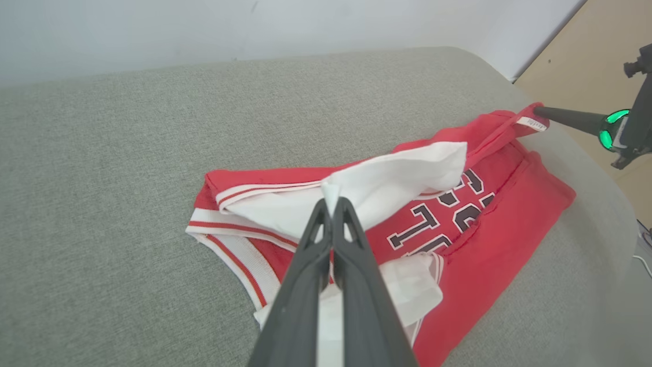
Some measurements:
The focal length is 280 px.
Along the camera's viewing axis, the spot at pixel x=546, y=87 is 113 centimetres out.
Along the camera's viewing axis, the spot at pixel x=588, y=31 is 98 centimetres out.
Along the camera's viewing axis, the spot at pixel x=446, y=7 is 68 centimetres out.
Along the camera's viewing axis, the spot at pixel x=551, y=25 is 99 centimetres out.
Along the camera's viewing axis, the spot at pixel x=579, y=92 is 104 centimetres out.
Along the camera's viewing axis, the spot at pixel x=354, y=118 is 34 centimetres out.
